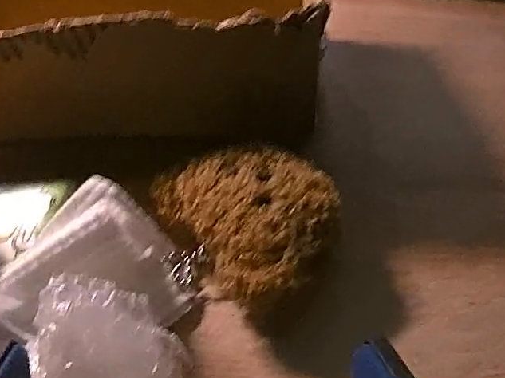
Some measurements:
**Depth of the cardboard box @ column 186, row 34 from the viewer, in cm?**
18.5 cm

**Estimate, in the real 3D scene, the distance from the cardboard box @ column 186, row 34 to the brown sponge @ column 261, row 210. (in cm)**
7.7 cm

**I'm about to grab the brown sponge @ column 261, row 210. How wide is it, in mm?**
49 mm

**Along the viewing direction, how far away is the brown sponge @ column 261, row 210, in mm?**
161 mm

